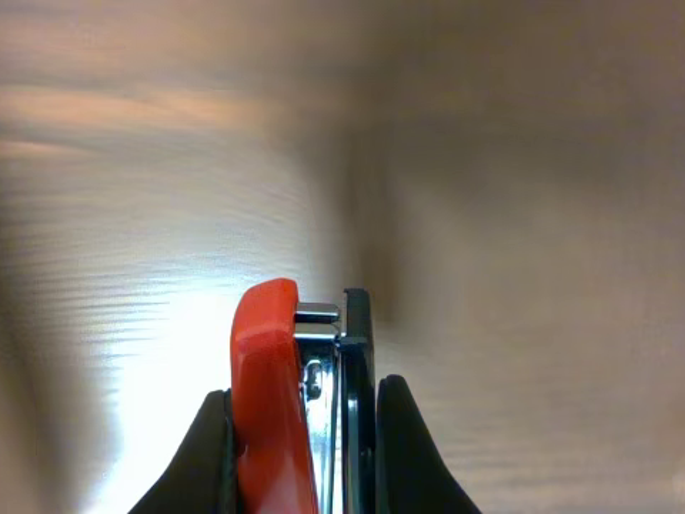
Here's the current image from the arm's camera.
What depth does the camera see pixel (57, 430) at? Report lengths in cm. It's about 18.8 centimetres away.
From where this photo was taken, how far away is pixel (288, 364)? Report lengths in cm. Estimated at 7.3 centimetres.
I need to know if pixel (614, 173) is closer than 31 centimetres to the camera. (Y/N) Y.
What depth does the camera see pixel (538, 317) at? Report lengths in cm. The camera is 18.8 centimetres from pixel (538, 317).
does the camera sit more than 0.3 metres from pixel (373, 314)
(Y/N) N.
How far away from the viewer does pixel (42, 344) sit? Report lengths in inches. Roughly 7.2 inches.
